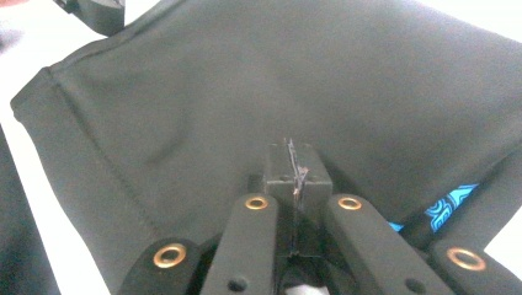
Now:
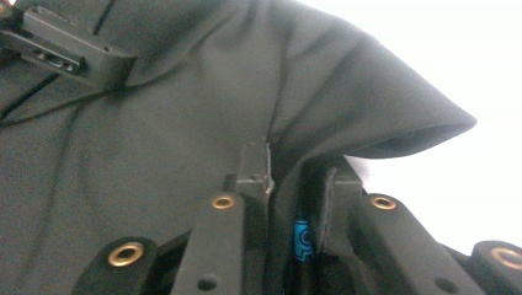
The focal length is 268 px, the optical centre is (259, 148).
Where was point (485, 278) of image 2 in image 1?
on the gripper
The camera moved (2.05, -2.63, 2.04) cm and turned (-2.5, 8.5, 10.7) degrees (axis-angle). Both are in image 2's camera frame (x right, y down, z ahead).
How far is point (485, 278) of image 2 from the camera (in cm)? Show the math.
Same point in image 1: it moves with the camera, so can't triangulate
Depth: about 5.4 cm
